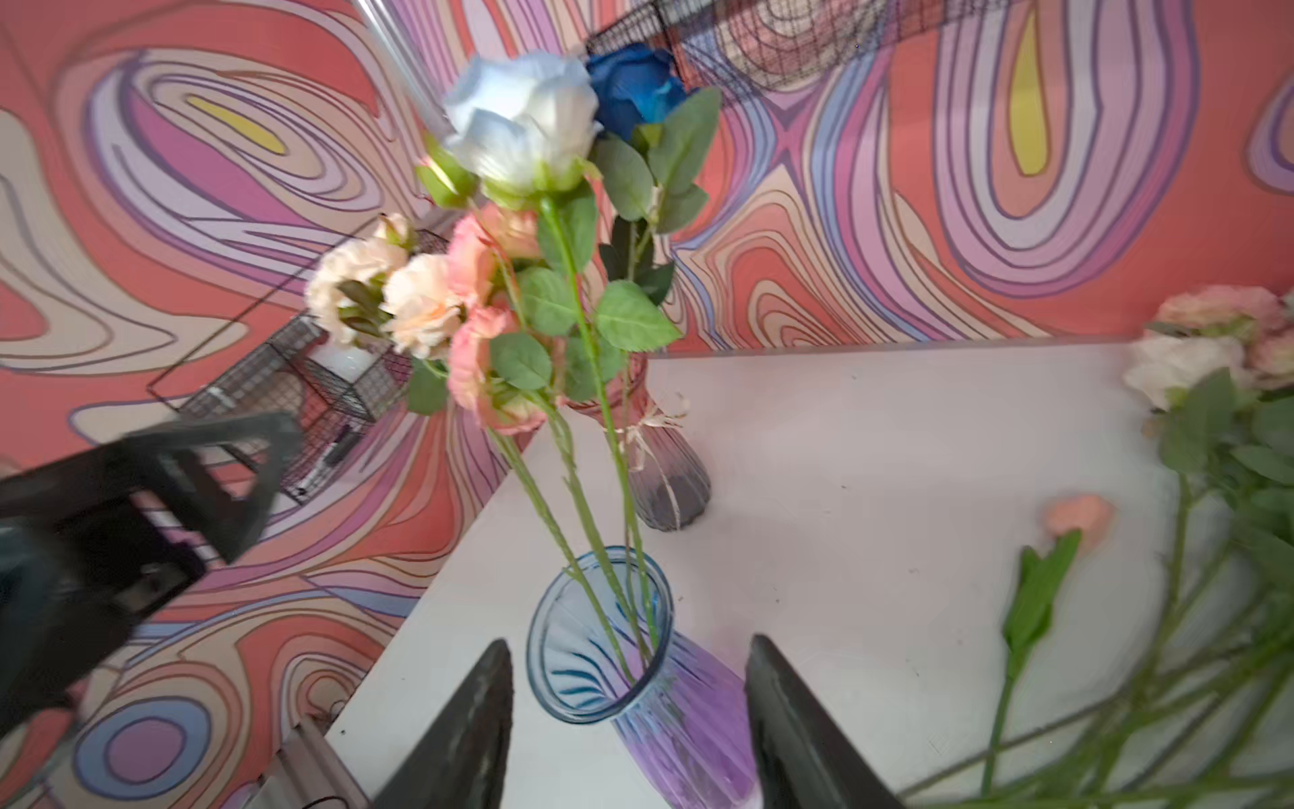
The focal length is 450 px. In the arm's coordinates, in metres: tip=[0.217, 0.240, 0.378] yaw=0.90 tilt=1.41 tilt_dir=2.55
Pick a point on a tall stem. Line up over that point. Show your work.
Tall stem: pixel (546, 200)
Going straight down, the gripper lands: below the image
Gap right in the image ≈ -0.017 m
Gap up in the image ≈ 0.203 m
Image right, in the arm's axes = (cos(yaw), sin(yaw)) = (cos(0.90), sin(0.90)) = (0.622, 0.783)
Image up, in the arm's axes = (-sin(yaw), cos(yaw)) = (-0.783, 0.622)
Move = gap right × image right + gap up × image up = -0.017 × (0.622, 0.783) + 0.203 × (-0.783, 0.622) = (-0.170, 0.113) m
Target = tip + move = (0.217, 0.240) + (-0.170, 0.113) = (0.047, 0.353) m
Length of the move = √((-0.170)² + 0.113²) = 0.204 m
Already lined up (within 0.02 m)? 0.204 ≥ 0.02, so no
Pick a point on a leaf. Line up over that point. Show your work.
Leaf: pixel (635, 327)
Going straight down, the gripper lands: below the image
Gap right in the image ≈ 0.002 m
Gap up in the image ≈ 0.170 m
Image right, in the arm's axes = (cos(yaw), sin(yaw)) = (cos(0.90), sin(0.90)) = (0.622, 0.783)
Image up, in the arm's axes = (-sin(yaw), cos(yaw)) = (-0.783, 0.622)
Move = gap right × image right + gap up × image up = 0.002 × (0.622, 0.783) + 0.170 × (-0.783, 0.622) = (-0.132, 0.107) m
Target = tip + move = (0.217, 0.240) + (-0.132, 0.107) = (0.085, 0.347) m
Length of the move = √((-0.132)² + 0.107²) = 0.170 m
Already lined up (within 0.02 m)? 0.170 ≥ 0.02, so no
